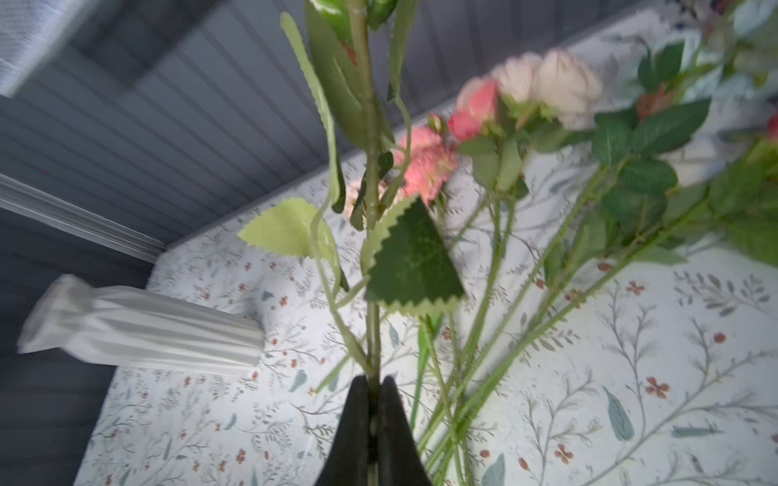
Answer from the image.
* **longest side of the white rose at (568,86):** 7.4 cm
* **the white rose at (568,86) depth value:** 29.9 cm
